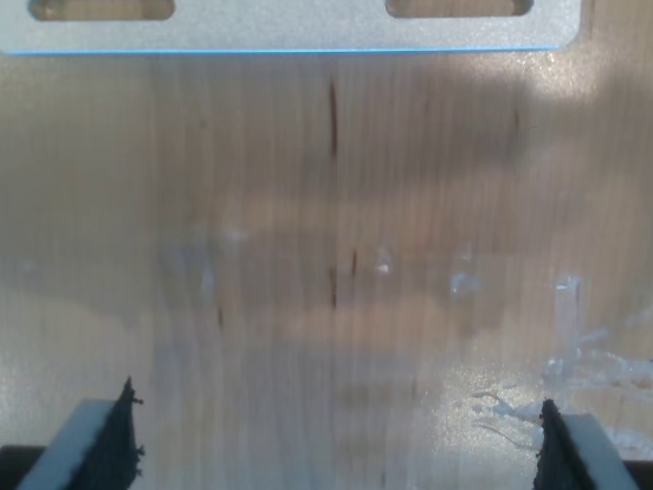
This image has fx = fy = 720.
> distance from camera to the point at (454,172)?
1. 170 millimetres
2. 118 millimetres
1
> Taking depth into account, what's the distance between the slotted metal plate located at (280,7) and the point at (51,160)?
1. 64 millimetres
2. 311 millimetres
3. 142 millimetres
1
> Camera-to-point at (301,242) range?
1. 174 millimetres
2. 295 millimetres
3. 103 millimetres
4. 501 millimetres
1
> distance from the point at (454,172) to the point at (258,5)?
1. 59 millimetres
2. 33 millimetres
1
> Range to the point at (258,5)?
1. 160 millimetres
2. 742 millimetres
3. 345 millimetres
4. 1595 millimetres
1
> In three-dimensional space, how far apart are the point at (301,242) and the point at (626,194)?
1. 159 millimetres
2. 38 millimetres
3. 78 millimetres
4. 19 millimetres
3
> Give the depth of the slotted metal plate located at (280,7) relative to the camera.
1. 35 millimetres
2. 16 millimetres
3. 74 millimetres
4. 160 millimetres
4
